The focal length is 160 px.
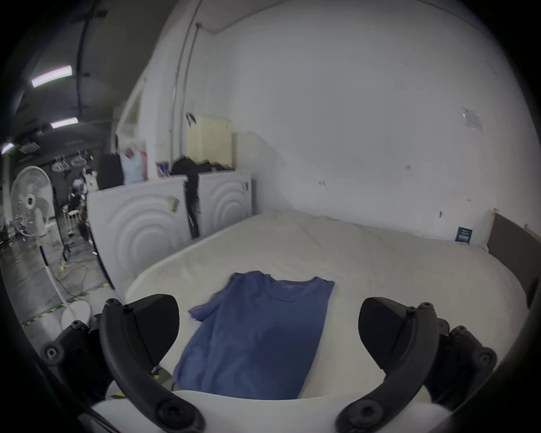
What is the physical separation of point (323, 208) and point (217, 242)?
0.852 meters

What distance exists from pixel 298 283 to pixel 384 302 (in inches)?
18.40

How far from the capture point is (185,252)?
66.0cm

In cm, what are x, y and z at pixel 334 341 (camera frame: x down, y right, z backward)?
(29.4, 15.2, -28.5)

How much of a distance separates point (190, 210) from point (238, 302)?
763 mm

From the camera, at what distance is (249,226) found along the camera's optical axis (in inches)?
38.11

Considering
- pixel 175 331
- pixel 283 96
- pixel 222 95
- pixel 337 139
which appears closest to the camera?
pixel 175 331

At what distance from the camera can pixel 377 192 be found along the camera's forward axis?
979 mm

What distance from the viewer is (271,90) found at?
116.5 centimetres

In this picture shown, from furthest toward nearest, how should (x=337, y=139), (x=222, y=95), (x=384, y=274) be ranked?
(x=222, y=95)
(x=337, y=139)
(x=384, y=274)

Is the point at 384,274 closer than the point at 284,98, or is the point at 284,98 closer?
the point at 384,274

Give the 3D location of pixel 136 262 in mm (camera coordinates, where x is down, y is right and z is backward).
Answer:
(231, -686, -615)

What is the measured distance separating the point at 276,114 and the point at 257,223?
0.978 m

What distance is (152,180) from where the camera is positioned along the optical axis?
0.713 meters

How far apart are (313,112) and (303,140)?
24.6 centimetres

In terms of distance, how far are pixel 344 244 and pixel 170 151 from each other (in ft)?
5.978

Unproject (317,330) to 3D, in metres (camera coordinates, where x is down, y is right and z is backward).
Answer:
(0.281, 0.116, -0.323)

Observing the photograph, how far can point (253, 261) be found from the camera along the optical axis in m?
0.620

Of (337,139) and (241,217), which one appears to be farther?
(241,217)

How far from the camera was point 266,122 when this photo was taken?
1.298m

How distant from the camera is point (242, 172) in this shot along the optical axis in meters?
1.261

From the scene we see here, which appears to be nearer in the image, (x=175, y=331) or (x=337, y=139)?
(x=175, y=331)

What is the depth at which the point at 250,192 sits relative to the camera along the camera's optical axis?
1.395m
